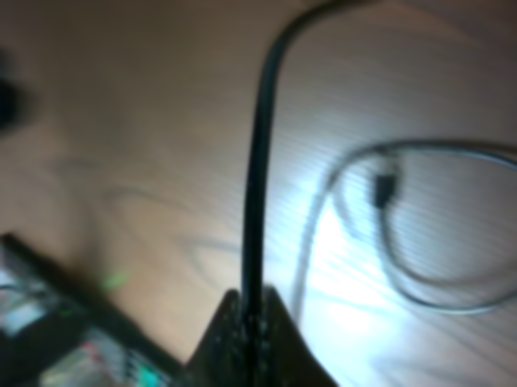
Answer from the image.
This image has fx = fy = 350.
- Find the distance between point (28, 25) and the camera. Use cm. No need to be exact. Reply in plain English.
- Roughly 35 centimeters.
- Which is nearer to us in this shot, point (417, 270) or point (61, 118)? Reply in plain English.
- Point (417, 270), I think.
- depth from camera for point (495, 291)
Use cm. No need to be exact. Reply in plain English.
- About 21 centimeters from the camera.
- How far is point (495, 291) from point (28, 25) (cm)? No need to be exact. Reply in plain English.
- About 46 centimeters.
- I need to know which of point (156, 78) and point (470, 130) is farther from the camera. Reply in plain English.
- Point (156, 78).
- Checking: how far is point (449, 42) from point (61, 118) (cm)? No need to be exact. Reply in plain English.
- They're about 36 centimeters apart.
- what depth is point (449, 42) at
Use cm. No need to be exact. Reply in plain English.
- I'd say 18 centimeters.
